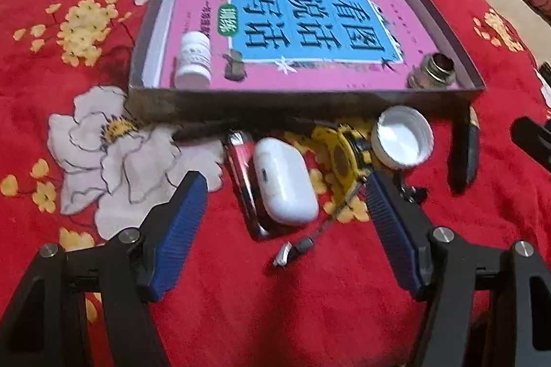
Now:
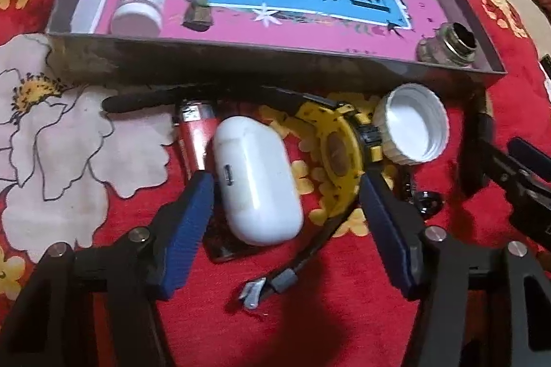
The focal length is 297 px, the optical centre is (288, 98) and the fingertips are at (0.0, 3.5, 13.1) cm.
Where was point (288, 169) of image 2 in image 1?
[307, 175]
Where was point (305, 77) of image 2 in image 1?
[316, 108]
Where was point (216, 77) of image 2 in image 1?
[252, 113]
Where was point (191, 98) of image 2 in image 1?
[235, 129]
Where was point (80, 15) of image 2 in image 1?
[147, 73]
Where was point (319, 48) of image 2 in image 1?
[326, 87]
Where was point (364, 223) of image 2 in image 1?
[367, 213]
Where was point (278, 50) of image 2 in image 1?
[296, 92]
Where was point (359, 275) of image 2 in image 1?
[362, 250]
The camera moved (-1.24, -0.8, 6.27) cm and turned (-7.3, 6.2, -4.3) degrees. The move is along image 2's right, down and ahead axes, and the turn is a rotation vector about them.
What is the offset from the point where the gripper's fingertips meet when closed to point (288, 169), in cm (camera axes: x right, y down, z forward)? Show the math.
In image 1: (307, 175)
Lens distortion: small
Without the rotation = (307, 175) rotated by (7.3, -6.2, 4.3) degrees = (270, 136)
Disparity in y = 136 − 169 = -33 px
Pixels from centre = 136 − 98 = 38 px
Depth = (focal length × move down − pixels from centre × move ahead) / disparity = (297 × (-0.8) − 38 × 6.27) / (-33) = (-237.6 − 238.26) / (-33) = -475.86 / (-33) = 14.4 cm
Right of the camera = (x − centre x) × depth / focal length = (288 − 288) × 14.4 / 297 = 0.0 cm
Down from the camera = (y − centre y) × depth / focal length = (169 − 98) × 14.4 / 297 = 3.4 cm
Offset = (right, down, depth) − fingertips = (0.0, 3.4, 14.4) − (0.0, 3.5, 13.1) = (0.0, -0.1, 1.3) cm
Is that point where the fingertips would close? maybe
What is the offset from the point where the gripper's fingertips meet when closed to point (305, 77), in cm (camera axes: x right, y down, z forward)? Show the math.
In image 1: (316, 108)
Lens distortion: small
Without the rotation = (316, 108) rotated by (7.3, -6.2, 4.3) degrees = (284, 71)
Disparity in x = 284 − 305 = -21 px
Pixels from centre = 284 − 288 = -4 px
Depth = (focal length × move right − pixels from centre × move ahead) / disparity = (297 × (-1.24) − (-4) × 6.27) / (-21) = (-368.28 − (-25.08)) / (-21) = -343.2 / (-21) = 16.3 cm
Right of the camera = (x − centre x) × depth / focal length = (305 − 288) × 16.3 / 297 = 0.9 cm
Down from the camera = (y − centre y) × depth / focal length = (77 − 98) × 16.3 / 297 = -1.2 cm
Offset = (right, down, depth) − fingertips = (0.9, -1.2, 16.3) − (0.0, 3.5, 13.1) = (0.9, -4.7, 3.2) cm
Is that point where the fingertips would close? no
